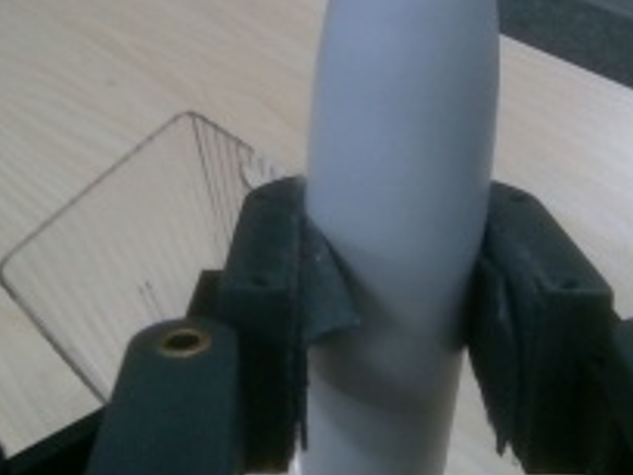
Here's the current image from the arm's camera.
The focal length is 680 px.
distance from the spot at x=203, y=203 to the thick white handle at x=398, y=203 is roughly 20.6 cm
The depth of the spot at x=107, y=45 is 47.2 cm.
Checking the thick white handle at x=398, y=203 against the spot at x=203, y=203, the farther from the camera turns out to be the spot at x=203, y=203.
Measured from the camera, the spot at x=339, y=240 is 8.9 cm away.
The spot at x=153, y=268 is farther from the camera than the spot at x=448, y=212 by 19.6 cm.
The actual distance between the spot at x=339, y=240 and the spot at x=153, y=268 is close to 20.6 cm.
